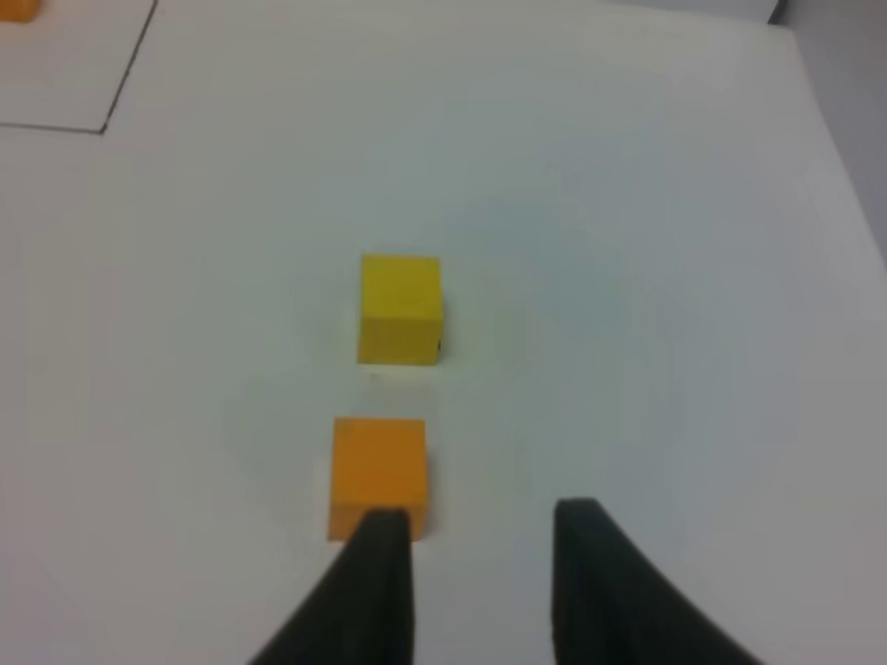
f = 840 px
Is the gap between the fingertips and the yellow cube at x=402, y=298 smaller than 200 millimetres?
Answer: No.
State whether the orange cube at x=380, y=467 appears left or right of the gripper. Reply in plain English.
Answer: Left, I think.
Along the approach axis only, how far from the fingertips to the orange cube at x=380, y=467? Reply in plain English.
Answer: I'd say 207 millimetres.
